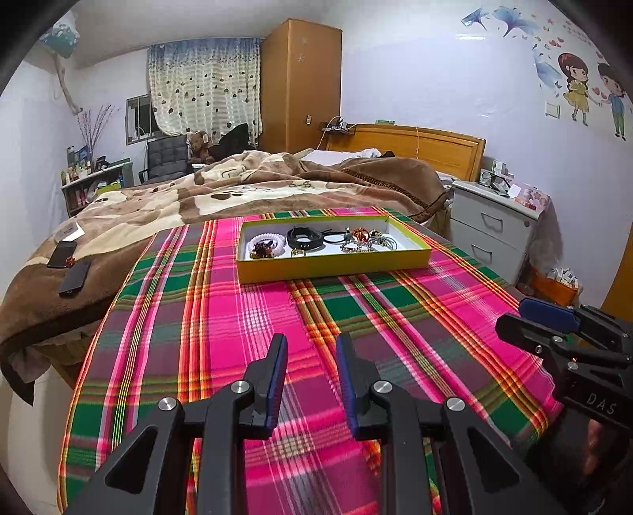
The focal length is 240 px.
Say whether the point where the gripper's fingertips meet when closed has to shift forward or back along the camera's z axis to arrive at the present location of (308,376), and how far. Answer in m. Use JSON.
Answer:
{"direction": "forward", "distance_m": 0.059}

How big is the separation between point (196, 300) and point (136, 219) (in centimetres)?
63.7

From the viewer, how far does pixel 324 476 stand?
0.117 meters

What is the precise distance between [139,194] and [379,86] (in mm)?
1896

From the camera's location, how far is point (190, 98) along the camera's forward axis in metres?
1.809

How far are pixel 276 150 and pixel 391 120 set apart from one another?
3.749 ft

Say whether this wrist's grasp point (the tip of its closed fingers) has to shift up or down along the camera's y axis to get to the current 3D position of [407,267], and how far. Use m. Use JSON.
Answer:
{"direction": "up", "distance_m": 0.049}

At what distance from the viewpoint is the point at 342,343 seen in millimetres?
110

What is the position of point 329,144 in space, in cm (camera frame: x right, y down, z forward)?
(15.2, -126.4, 206.4)

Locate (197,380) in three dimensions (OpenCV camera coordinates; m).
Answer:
(-0.098, 0.087, 0.175)

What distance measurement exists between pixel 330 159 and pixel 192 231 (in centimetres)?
141.8

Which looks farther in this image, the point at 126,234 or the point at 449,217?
the point at 449,217

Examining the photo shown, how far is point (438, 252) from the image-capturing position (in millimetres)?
403

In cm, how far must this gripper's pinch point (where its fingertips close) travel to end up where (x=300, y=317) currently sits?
12.3

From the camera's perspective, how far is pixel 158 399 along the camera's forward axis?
0.151 meters

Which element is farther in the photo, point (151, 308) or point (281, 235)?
point (281, 235)

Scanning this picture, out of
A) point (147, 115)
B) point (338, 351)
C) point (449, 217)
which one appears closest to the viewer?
point (338, 351)

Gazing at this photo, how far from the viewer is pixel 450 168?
115.4 cm

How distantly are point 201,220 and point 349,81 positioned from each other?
6.719 feet

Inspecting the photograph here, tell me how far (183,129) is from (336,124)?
158.0cm

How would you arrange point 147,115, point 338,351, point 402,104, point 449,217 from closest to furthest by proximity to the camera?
point 338,351 → point 449,217 → point 402,104 → point 147,115

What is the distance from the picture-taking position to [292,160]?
1.406m

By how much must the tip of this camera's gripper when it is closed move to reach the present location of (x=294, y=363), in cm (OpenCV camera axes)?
(-1.6, 4.0, 7.0)

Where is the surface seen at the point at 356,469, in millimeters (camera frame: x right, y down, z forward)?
(28, 126, 121)

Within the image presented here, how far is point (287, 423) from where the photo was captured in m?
0.152

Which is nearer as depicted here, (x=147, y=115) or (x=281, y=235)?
(x=281, y=235)

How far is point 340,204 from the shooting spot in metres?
0.799
